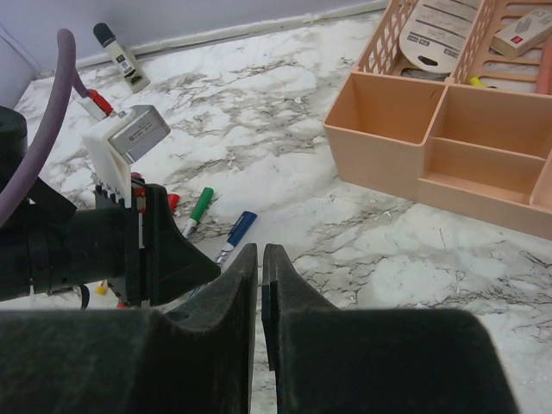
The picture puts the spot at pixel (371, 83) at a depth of 0.299 meters.
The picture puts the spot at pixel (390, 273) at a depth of 0.298 meters.
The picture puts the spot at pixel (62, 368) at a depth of 0.031 meters.
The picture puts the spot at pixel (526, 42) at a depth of 0.340 meters.
